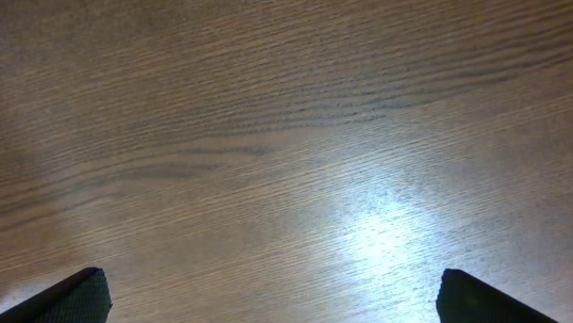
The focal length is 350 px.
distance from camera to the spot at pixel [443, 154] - 0.24 meters.
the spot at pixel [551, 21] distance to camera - 0.22 meters.
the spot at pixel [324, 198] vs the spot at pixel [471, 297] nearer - The spot at pixel [471, 297].
